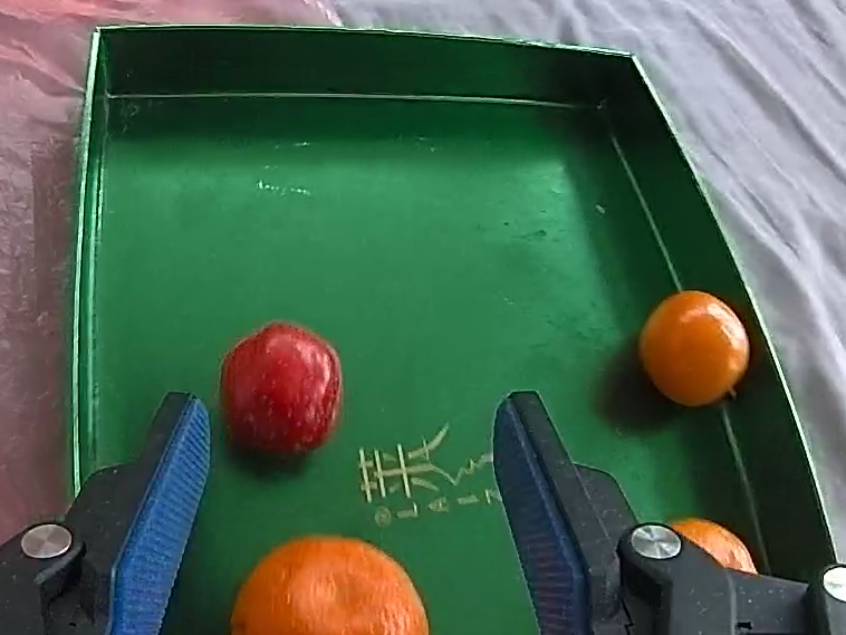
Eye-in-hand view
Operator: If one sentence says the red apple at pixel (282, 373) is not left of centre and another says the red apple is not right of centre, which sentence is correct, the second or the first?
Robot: The second.
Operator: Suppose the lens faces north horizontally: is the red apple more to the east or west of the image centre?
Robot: West.
